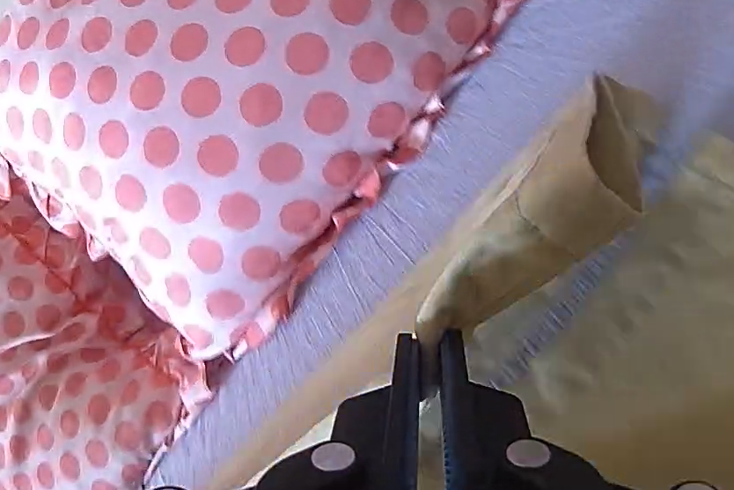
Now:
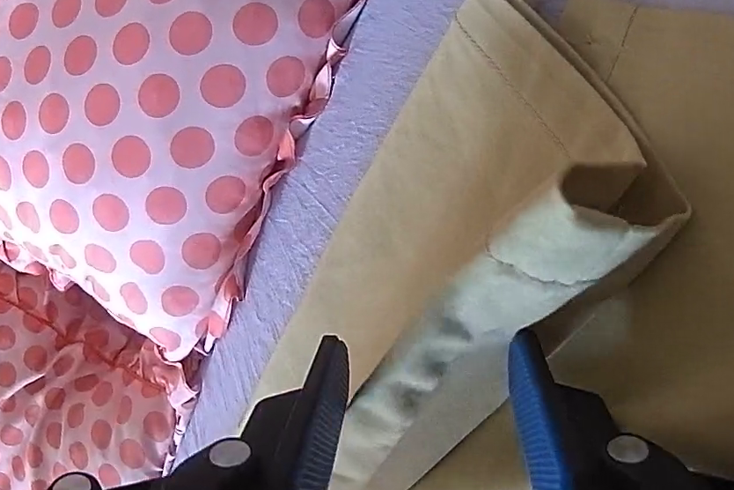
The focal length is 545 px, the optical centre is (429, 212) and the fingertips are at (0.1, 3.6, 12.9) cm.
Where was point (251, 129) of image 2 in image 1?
[341, 162]
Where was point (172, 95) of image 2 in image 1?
[274, 108]
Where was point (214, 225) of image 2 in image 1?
[281, 242]
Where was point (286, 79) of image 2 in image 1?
[386, 123]
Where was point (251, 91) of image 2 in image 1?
[351, 125]
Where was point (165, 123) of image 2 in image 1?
[259, 133]
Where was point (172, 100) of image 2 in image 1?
[273, 112]
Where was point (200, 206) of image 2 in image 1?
[272, 221]
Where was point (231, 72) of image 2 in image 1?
[336, 102]
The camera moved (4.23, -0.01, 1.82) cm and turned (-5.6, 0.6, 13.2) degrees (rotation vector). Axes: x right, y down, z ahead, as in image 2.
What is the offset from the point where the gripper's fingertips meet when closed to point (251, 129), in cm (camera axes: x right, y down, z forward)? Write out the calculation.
Match in image 1: (341, 162)
Lens distortion: too large to triangulate
Depth ≈ 33.8 cm
Right of the camera ≈ -11.6 cm
Down from the camera ≈ -5.4 cm
Offset = (right, down, depth) - fingertips = (-11.6, -5.4, 33.8) - (0.1, 3.6, 12.9) = (-11.7, -9.0, 20.9) cm
Would closing now pinch that exact spot? no
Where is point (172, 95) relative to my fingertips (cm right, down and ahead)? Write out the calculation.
Match in image 1: (274, 108)
Lens distortion: too large to triangulate
Depth ≈ 31.1 cm
Right of the camera ≈ -16.2 cm
Down from the camera ≈ -7.4 cm
Offset = (right, down, depth) - fingertips = (-16.2, -7.4, 31.1) - (0.1, 3.6, 12.9) = (-16.3, -11.0, 18.2) cm
Would closing now pinch that exact spot? no
